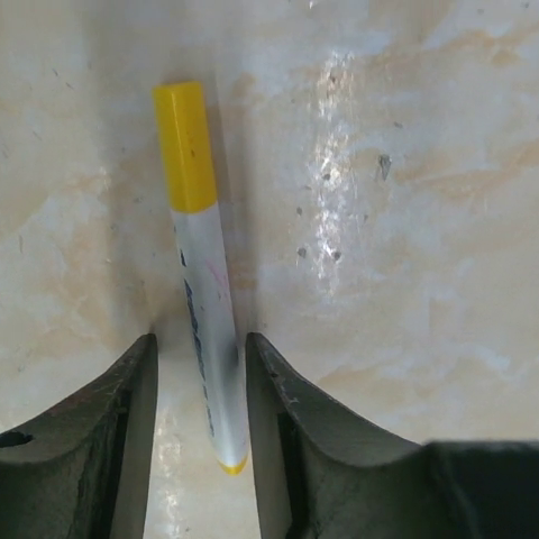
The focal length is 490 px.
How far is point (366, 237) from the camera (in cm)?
13.7
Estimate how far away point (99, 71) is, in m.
0.117
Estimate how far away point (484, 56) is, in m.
0.117
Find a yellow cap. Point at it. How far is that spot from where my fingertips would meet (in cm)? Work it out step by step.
Where the fingertips would meet: pixel (201, 340), depth ≈ 14.9 cm
Yellow cap: pixel (188, 152), depth ≈ 11.7 cm
Ahead = object depth − fingertip depth = 11.7 − 14.9 = -3.2 cm
Right of the fingertips ≈ -0.3 cm
Down from the fingertips ≈ -5.0 cm
Total distance = √(ahead² + right² + down²) = √((-3.2)² + (-0.3)² + (-5.0)²) = 5.9 cm
